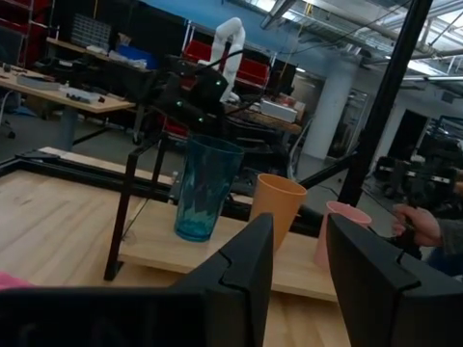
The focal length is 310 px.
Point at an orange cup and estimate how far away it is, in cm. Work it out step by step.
Pixel: (280, 194)
Edge pixels: (253, 199), (292, 220)
Apparent size = √((292 − 253)² + (220 − 199)²) = 44 px
Physical size ≈ 7.2 cm
Distance = focal length × physical size / apparent size = 310 × 7.2 / 44 = 50.7 cm
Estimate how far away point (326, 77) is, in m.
5.104
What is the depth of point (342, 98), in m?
5.142
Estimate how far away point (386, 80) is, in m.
0.731
